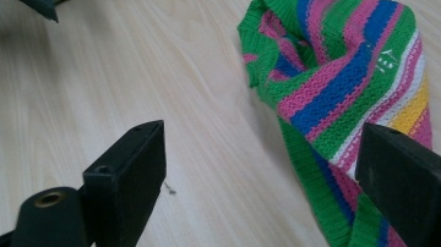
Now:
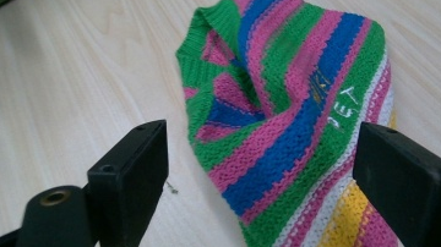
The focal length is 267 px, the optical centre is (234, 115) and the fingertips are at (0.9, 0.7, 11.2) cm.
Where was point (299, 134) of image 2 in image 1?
[358, 66]
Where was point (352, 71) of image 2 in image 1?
[390, 39]
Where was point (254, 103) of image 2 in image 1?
[306, 64]
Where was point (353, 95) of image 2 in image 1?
[392, 55]
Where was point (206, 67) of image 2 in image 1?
[263, 39]
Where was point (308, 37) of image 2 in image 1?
[351, 15]
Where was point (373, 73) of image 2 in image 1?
[407, 41]
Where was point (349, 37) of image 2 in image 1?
[386, 15]
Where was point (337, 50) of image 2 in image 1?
[377, 24]
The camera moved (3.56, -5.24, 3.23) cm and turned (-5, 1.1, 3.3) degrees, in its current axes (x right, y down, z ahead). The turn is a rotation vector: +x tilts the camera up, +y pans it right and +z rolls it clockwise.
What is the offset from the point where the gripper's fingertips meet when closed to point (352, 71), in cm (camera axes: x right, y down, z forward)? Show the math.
Same point in image 1: (390, 39)
Lens distortion: small
Without the rotation = (390, 39) rotated by (5, -1.1, -3.3) degrees = (382, 5)
Parallax in y = 5 − 71 = -66 px
Pixels from centre = 5 − 115 = -110 px
Depth = (focal length × move down − pixels from centre × move ahead) ÷ parallax = (267 × (-5.24) − (-110) × 3.23) ÷ (-66) = (-1399.08 − (-355.3)) ÷ (-66) = -1043.78 ÷ (-66) = 15.8 cm
Right of the camera = (x − centre x) × depth ÷ focal length = (352 − 234) × 15.8 ÷ 267 = 7.0 cm
Down from the camera = (y − centre y) × depth ÷ focal length = (71 − 115) × 15.8 ÷ 267 = -2.6 cm
Offset = (right, down, depth) − fingertips = (7.0, -2.6, 15.8) − (0.9, 0.7, 11.2) = (6.1, -3.3, 4.6) cm
Would closing now pinch that exact spot? no
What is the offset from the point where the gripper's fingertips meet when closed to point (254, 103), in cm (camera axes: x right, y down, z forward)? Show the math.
Same point in image 1: (306, 64)
Lens distortion: small
Without the rotation = (306, 64) rotated by (5, -1.1, -3.3) degrees = (298, 36)
Parallax in y = 36 − 103 = -67 px
Pixels from centre = 36 − 115 = -79 px
Depth = (focal length × move down − pixels from centre × move ahead) ÷ parallax = (267 × (-5.24) − (-79) × 3.23) ÷ (-67) = (-1399.08 − (-255.17)) ÷ (-67) = -1143.91 ÷ (-67) = 17.1 cm
Right of the camera = (x − centre x) × depth ÷ focal length = (254 − 234) × 17.1 ÷ 267 = 1.3 cm
Down from the camera = (y − centre y) × depth ÷ focal length = (103 − 115) × 17.1 ÷ 267 = -0.8 cm
Offset = (right, down, depth) − fingertips = (1.3, -0.8, 17.1) − (0.9, 0.7, 11.2) = (0.4, -1.5, 5.9) cm
Would closing now pinch that exact spot? no
